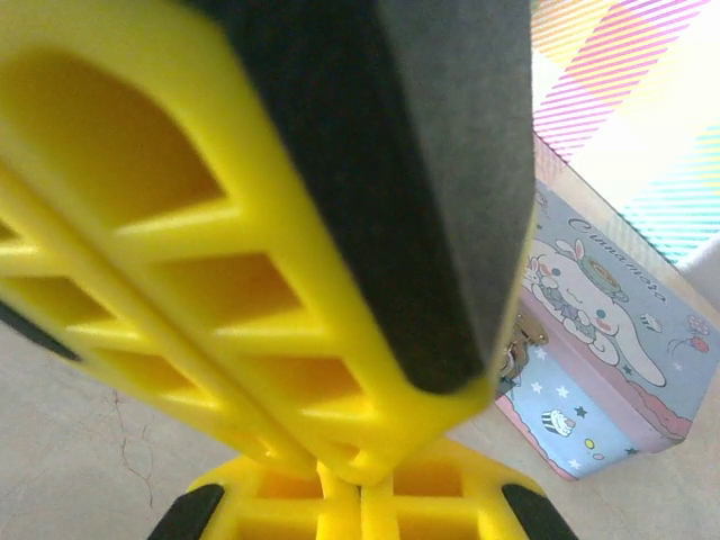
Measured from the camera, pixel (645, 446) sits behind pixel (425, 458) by 5.9 inches.
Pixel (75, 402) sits 8.0 inches from the camera.
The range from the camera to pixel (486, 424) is 10.7 inches.
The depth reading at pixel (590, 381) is 9.0 inches.
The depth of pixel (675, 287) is 18.3 inches.
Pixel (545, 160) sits 22.0 inches from the camera.
